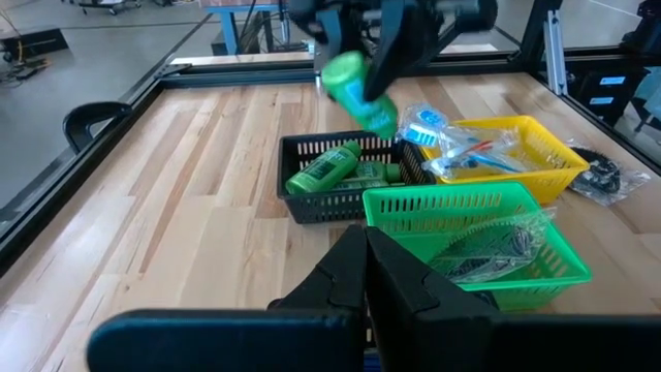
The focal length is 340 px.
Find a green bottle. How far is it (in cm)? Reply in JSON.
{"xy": [317, 177], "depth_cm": 34.4}
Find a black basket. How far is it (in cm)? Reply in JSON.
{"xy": [328, 206], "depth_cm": 34.6}
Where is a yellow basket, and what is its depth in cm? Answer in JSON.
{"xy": [544, 149], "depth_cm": 38.9}
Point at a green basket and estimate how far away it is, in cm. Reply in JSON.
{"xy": [416, 212], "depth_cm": 33.1}
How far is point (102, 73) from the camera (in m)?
3.209
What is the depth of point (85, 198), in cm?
41.2
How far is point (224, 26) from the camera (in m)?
1.600
